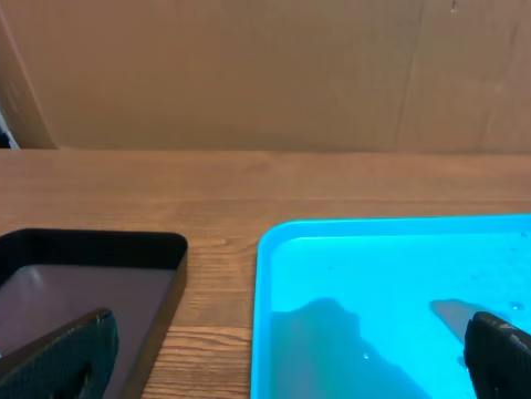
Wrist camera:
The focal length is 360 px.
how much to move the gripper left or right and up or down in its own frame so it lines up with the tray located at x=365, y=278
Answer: right: 7.1 centimetres and down: 14.7 centimetres
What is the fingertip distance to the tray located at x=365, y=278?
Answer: 26.4 centimetres
